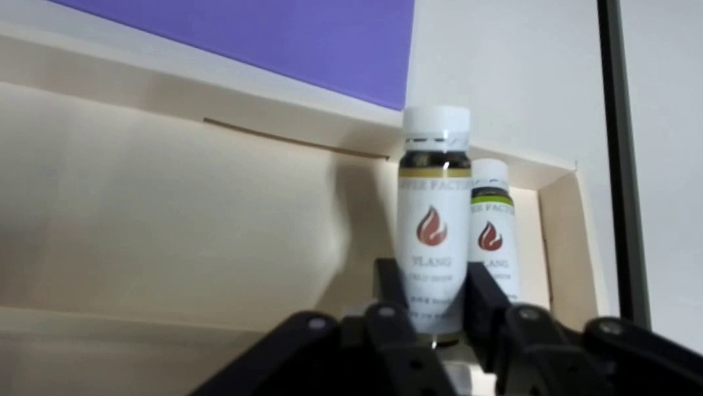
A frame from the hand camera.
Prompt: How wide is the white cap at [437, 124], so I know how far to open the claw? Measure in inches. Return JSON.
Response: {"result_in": 0.5}

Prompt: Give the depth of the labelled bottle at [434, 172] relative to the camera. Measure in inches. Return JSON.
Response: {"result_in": 5.8}

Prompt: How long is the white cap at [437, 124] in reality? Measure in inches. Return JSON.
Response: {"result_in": 0.8}

